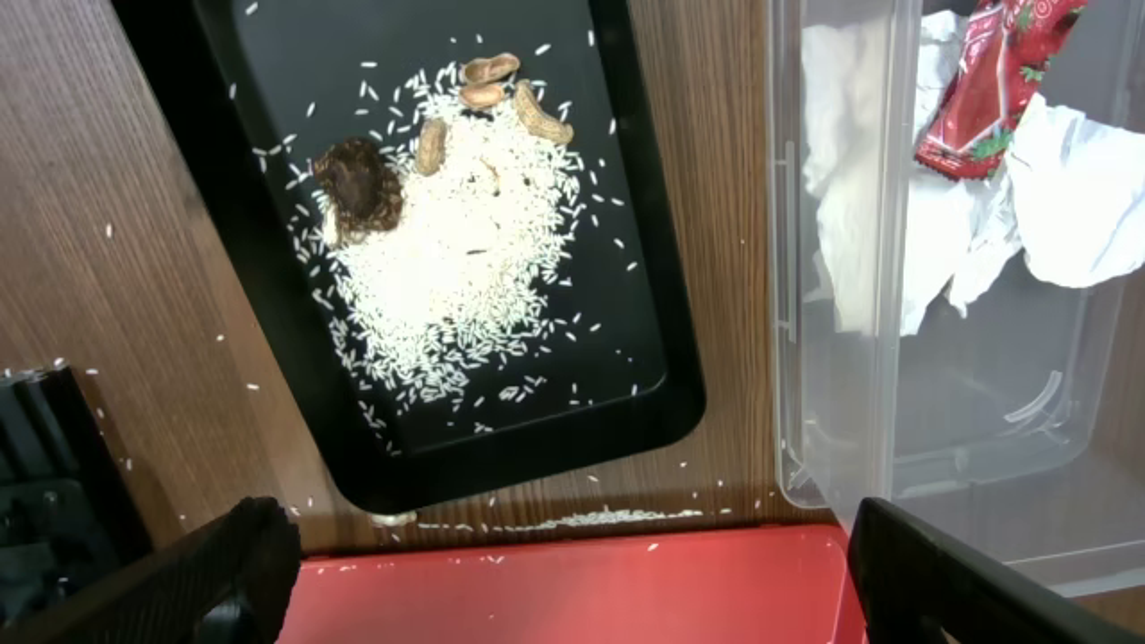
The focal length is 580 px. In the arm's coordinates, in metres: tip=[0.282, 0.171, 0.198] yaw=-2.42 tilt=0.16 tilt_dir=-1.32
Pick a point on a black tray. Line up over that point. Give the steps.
Black tray: at (288, 52)
Going straight down, the gripper lands at: (541, 262)
Offset right in the picture ~ -0.112 m
Offset up in the picture ~ 0.096 m
Picture right, in the arm's axes = (cos(yaw), sin(yaw)) = (cos(-2.42), sin(-2.42)) = (-0.751, -0.661)
Picture up, in the arm's axes = (-sin(yaw), cos(yaw)) = (0.661, -0.751)
Move = offset right * picture right + offset up * picture up = -0.112 * (-0.751, -0.661) + 0.096 * (0.661, -0.751) = (0.148, 0.002) m
New position = tip + move = (0.282, 0.171) + (0.148, 0.002) = (0.430, 0.173) m
Distance to move = sqrt(0.148**2 + 0.002**2) = 0.148 m
Lined up to begin with (within 0.02 m)? 0.148 >= 0.02, so no
